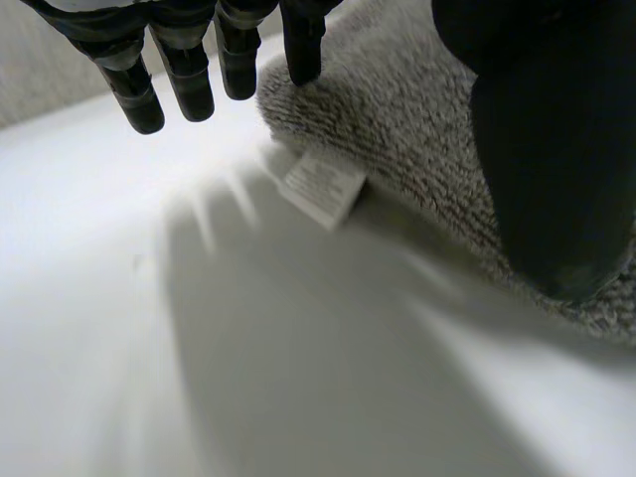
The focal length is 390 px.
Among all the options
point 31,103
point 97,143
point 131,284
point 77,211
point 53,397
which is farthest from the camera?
point 31,103

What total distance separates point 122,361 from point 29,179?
0.290 metres

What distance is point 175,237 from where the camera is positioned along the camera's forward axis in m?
0.332

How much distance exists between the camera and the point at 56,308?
297 mm

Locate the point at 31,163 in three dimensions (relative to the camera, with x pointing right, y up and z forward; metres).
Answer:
(-0.334, 0.091, 0.449)

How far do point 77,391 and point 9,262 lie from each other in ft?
0.531

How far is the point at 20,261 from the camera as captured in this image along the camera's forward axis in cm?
33.4

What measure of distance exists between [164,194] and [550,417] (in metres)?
0.346

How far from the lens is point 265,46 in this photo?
1.948 ft

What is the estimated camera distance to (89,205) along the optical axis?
0.377 m

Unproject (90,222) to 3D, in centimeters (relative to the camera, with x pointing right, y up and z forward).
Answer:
(-21.1, 1.8, 35.9)

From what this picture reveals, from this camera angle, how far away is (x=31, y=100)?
1.801 ft

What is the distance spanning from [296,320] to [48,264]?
0.749 feet

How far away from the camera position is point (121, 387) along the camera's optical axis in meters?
0.245

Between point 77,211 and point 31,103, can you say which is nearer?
point 77,211

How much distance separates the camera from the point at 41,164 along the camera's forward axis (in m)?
0.446
